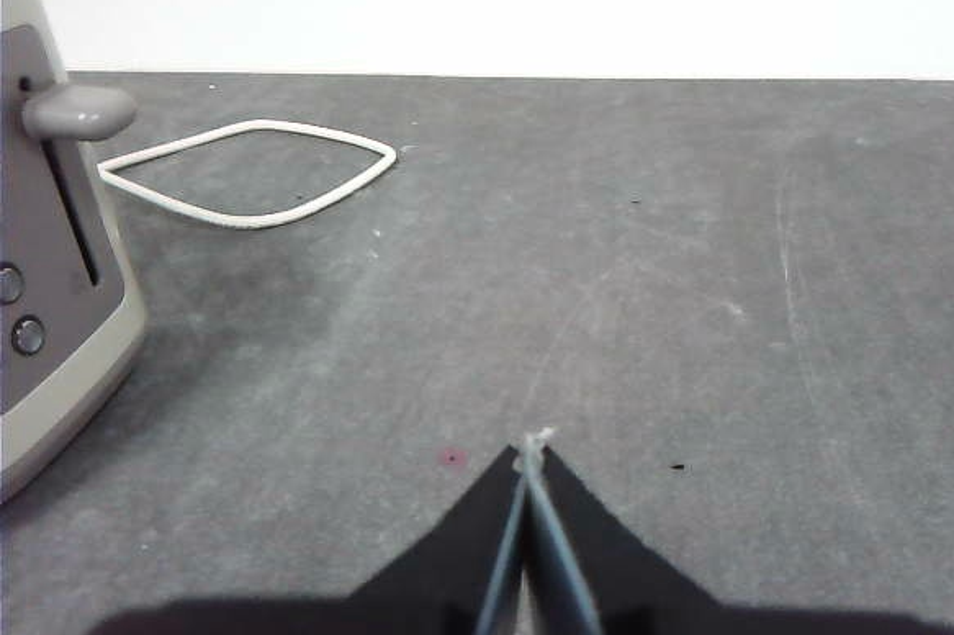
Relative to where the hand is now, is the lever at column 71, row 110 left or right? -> left
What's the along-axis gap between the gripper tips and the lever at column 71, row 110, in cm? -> 13.3 centimeters
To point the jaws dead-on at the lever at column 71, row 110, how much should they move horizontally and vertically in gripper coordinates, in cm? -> left: 15.0 centimeters / up: 4.9 centimeters
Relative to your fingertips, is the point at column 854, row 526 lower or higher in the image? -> lower
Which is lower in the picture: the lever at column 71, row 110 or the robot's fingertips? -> the robot's fingertips
